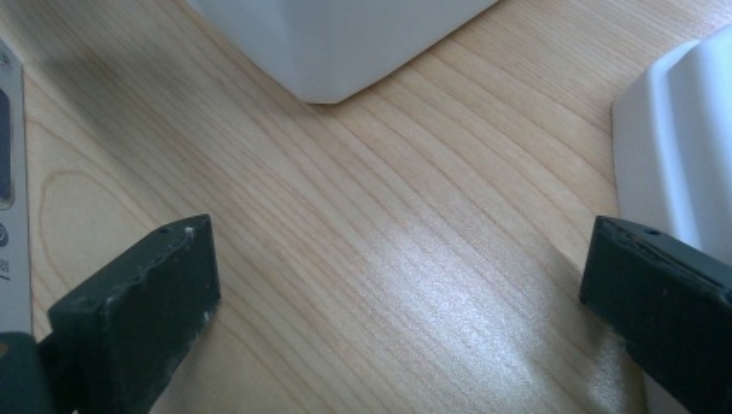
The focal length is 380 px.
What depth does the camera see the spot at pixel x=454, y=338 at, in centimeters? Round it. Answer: 9 cm.
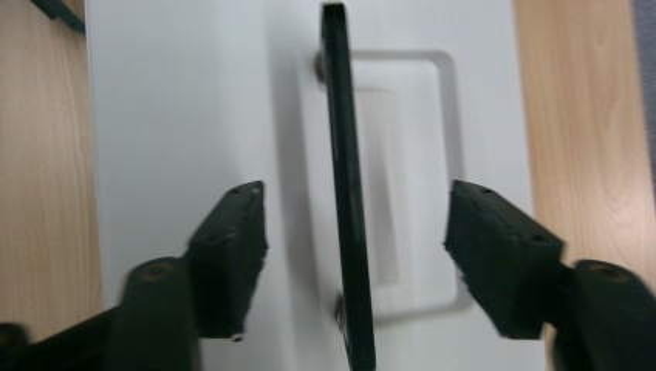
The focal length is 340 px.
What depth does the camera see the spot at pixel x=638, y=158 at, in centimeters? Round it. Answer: 33 cm.
